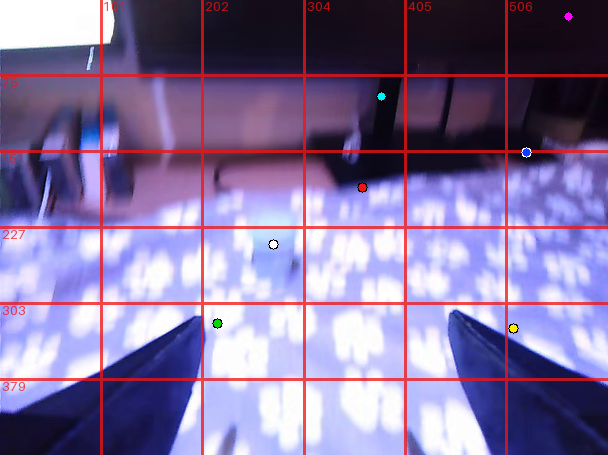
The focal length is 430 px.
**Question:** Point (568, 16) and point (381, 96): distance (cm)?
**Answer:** 19.8 centimetres

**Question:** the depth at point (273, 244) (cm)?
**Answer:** 27.6 centimetres

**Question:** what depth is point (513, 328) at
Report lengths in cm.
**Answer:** 26.6 centimetres

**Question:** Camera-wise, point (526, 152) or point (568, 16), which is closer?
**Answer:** point (568, 16)

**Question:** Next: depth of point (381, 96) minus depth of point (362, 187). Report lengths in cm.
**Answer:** 11.1 centimetres

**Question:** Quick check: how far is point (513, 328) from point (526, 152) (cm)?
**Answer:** 32.6 centimetres

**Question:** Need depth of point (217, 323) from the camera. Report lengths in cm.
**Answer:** 26.2 centimetres

